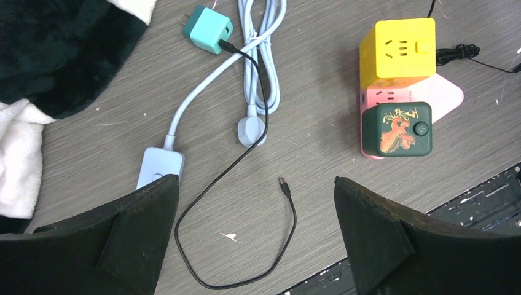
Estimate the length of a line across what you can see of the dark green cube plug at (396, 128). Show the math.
True size ≈ 5.4 cm
Endpoints: (396, 103), (397, 156)
Apparent size = √((397 − 396)² + (156 − 103)²) = 53 px
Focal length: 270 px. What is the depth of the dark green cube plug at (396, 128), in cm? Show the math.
Distance = focal length × true size / apparent size = 270 × 5.4 / 53 = 27.5 cm
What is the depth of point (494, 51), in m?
0.378
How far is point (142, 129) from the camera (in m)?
0.327
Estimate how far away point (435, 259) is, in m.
0.063
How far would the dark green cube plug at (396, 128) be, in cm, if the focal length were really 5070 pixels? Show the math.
Distance = focal length × true size / apparent size = 5070 × 5.4 / 53 = 516.6 cm
